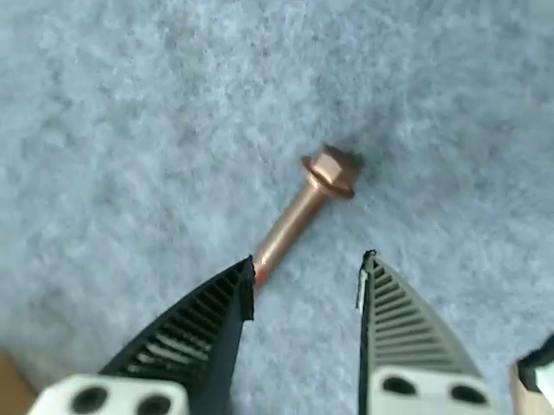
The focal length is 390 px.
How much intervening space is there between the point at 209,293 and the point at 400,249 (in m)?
0.073

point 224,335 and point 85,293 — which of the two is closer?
point 224,335

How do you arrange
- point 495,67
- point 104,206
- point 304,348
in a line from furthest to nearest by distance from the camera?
point 304,348 → point 104,206 → point 495,67

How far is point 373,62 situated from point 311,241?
64mm

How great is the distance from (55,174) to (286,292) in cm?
9.4

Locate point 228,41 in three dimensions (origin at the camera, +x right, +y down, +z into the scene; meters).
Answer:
(-0.015, -0.050, 0.119)

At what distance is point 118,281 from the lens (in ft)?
0.502

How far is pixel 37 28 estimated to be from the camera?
0.119m

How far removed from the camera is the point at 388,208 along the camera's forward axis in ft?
0.453

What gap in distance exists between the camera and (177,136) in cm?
13.0

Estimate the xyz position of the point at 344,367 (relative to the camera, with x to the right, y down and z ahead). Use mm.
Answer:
(28, 69, 167)

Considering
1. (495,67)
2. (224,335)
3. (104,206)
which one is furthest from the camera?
(104,206)

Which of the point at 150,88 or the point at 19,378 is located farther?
the point at 19,378

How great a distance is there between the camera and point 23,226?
14.5 cm

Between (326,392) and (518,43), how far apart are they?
15.0 cm

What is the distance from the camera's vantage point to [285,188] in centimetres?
13.6

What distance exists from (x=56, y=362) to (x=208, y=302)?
0.351 ft

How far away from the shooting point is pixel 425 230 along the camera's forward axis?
5.56 inches

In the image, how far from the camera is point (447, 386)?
2.96 inches

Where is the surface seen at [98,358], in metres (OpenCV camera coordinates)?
(-0.077, 0.065, 0.168)

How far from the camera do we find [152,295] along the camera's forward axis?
155 millimetres

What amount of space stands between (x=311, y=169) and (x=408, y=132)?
0.034m

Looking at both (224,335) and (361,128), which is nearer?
(224,335)
